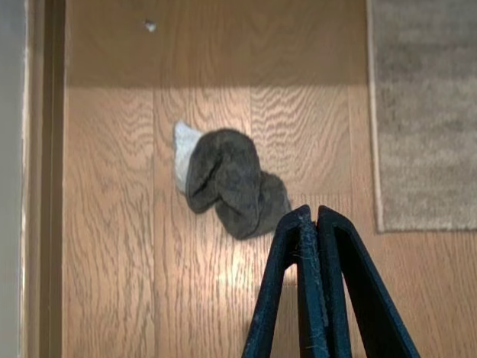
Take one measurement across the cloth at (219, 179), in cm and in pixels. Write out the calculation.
Actual size ≈ 10.6 cm
Opposite edges: (187, 204), (257, 152)
Apparent size = √((257 - 187)² + (204 - 152)²) = 87 px
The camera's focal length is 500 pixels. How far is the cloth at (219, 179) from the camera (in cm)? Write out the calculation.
Depth = focal length × actual size / apparent size = 500 × 10.6 / 87 = 60.9 cm
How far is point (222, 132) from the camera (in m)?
0.57
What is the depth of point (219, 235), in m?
0.64
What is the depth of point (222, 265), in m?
0.63
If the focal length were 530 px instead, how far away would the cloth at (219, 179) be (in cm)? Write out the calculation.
Depth = focal length × actual size / apparent size = 530 × 10.6 / 87 = 64.6 cm
